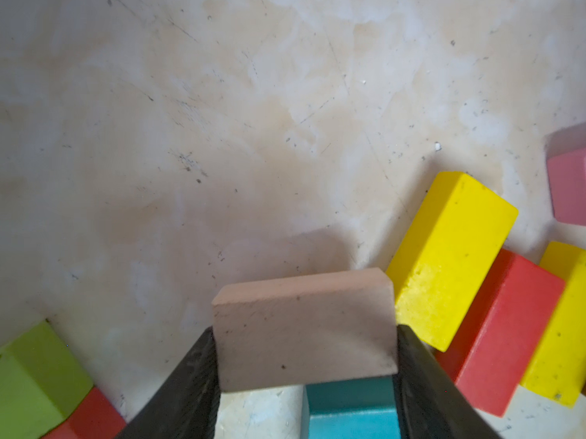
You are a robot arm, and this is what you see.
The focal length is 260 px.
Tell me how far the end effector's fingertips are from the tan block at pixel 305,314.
roughly 22mm

